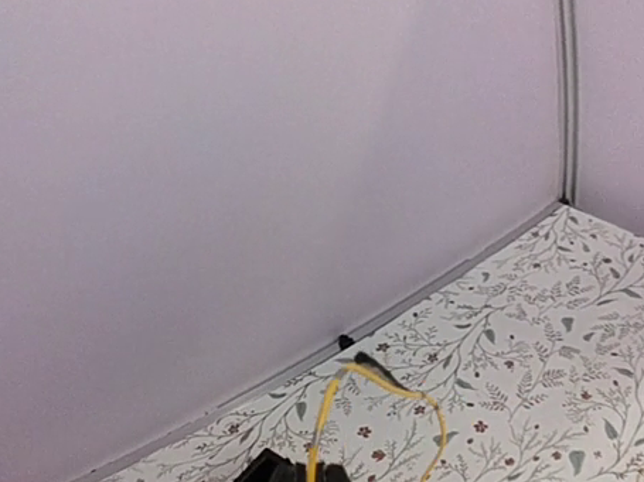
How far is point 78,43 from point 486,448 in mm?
616

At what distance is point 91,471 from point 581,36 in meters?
1.069

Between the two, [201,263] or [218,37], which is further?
[201,263]

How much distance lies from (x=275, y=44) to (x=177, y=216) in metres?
0.223

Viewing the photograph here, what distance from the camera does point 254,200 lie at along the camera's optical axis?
1.866 feet

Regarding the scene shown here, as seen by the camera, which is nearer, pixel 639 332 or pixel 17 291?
pixel 17 291

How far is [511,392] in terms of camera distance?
56.0cm

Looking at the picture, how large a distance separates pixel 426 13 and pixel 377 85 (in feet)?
0.423

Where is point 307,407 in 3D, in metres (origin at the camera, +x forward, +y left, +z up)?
(0.612, 0.018, -0.220)

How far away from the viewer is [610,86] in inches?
28.69

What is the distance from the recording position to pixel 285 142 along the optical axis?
561mm

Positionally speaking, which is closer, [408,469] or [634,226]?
[408,469]

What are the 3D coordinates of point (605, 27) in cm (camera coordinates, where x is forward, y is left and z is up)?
(68.0, -49.0, 36.6)

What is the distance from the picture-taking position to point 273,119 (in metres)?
0.542

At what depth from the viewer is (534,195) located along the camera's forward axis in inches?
34.18

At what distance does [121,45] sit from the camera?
0.424 metres

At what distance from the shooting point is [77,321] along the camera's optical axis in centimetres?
50.4
